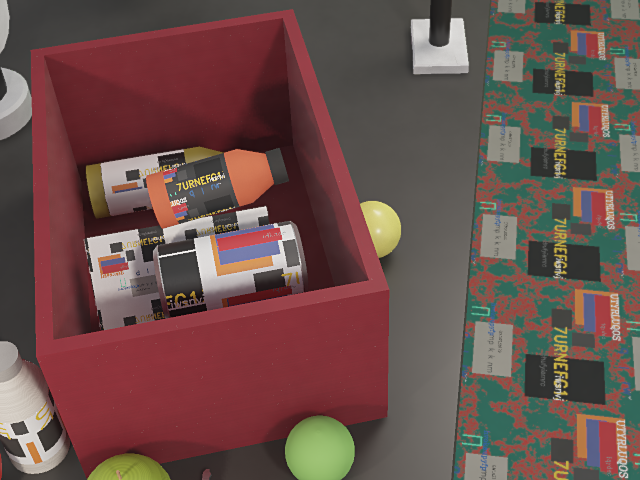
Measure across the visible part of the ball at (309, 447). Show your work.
Actual span ≈ 5.4 cm
Edges: (285, 447), (353, 447)
Span in pixels = 353 - 285 = 68 px
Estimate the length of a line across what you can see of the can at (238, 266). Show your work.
Actual span ≈ 12.1 cm
Edges: (157, 282), (303, 255)
Span in pixels = √((303 - 157)² + (282 - 255)²) = 148 px
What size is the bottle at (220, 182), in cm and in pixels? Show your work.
Actual span ≈ 11.5 cm
Edges: (152, 202), (284, 164)
Span in pixels = √((284 - 152)² + (202 - 164)²) = 137 px
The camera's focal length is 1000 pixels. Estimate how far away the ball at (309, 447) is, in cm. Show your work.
Depth = focal length × actual span / span in pixels = 1000 × 5.4 / 68 = 79.4 cm
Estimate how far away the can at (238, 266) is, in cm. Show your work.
Depth = focal length × actual span / span in pixels = 1000 × 12.1 / 148 = 81.8 cm
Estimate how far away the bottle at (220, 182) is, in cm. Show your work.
Depth = focal length × actual span / span in pixels = 1000 × 11.5 / 137 = 83.9 cm
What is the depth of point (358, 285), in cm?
74.5
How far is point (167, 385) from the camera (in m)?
0.767
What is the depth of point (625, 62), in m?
2.534
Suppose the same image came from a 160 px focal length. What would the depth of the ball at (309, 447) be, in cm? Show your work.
Depth = focal length × actual span / span in pixels = 160 × 5.4 / 68 = 12.7 cm
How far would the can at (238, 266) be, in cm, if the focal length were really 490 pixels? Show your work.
Depth = focal length × actual span / span in pixels = 490 × 12.1 / 148 = 40.1 cm
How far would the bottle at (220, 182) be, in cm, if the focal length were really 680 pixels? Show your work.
Depth = focal length × actual span / span in pixels = 680 × 11.5 / 137 = 57.1 cm
